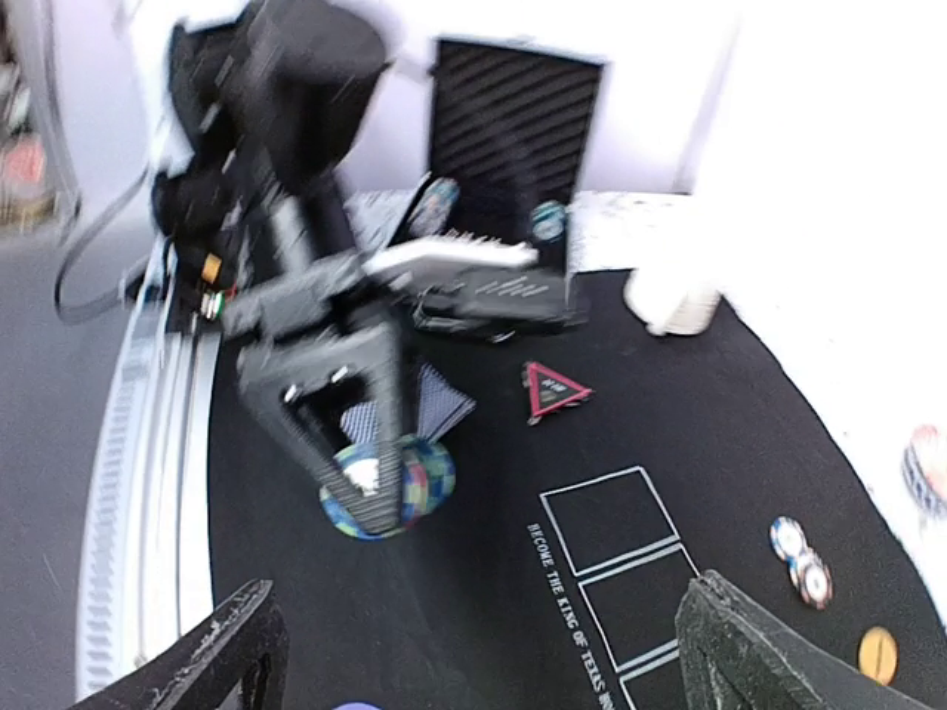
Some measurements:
Distance from the fingertips to the red-outlined black triangle: 36.2 centimeters.
